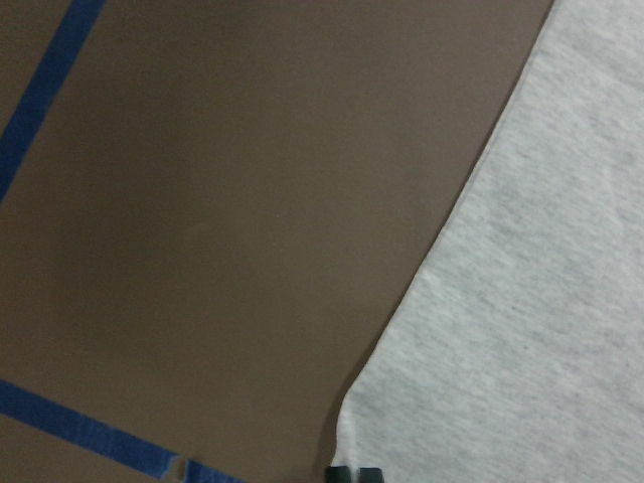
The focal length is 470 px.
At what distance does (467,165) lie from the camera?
0.562 feet

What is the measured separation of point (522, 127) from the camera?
0.173 meters

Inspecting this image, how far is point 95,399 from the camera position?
156 millimetres

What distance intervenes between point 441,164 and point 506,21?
2.37 inches

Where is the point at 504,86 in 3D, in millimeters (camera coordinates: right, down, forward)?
(68, -59, 174)

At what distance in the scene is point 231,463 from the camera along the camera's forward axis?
159 mm

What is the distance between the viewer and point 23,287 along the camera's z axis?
0.156 m

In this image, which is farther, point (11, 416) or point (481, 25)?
point (481, 25)

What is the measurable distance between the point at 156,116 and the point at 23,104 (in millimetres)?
44

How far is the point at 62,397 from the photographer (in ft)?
0.510

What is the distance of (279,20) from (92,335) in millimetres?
127

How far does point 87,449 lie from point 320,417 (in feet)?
0.257

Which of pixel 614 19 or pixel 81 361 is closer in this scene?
pixel 81 361

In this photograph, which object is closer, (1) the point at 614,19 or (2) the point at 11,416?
(2) the point at 11,416

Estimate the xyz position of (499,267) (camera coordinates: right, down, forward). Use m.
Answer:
(0.064, 0.008, 0.170)

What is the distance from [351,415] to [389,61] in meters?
0.127

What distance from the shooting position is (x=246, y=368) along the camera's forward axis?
0.161 m

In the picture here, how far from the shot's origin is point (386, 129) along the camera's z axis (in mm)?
169

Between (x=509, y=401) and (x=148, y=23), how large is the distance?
18.5 cm

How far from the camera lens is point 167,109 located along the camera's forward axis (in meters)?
0.162

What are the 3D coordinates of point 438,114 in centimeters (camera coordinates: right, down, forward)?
(4.2, -4.7, 17.1)
